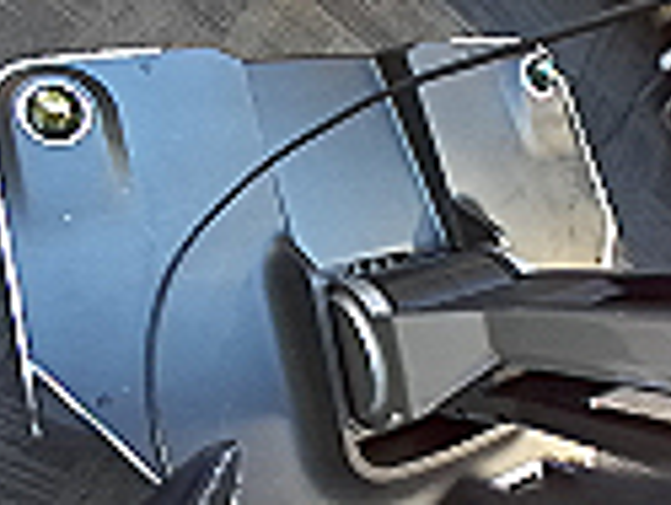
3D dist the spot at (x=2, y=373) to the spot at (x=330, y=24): 72 centimetres
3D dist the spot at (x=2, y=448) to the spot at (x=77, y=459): 9 centimetres
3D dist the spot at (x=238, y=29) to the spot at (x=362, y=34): 23 centimetres
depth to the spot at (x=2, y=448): 55 centimetres
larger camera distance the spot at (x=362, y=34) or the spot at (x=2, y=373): the spot at (x=362, y=34)
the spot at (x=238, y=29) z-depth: 75 centimetres
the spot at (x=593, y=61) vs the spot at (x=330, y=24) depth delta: 26 centimetres
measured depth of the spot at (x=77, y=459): 58 centimetres
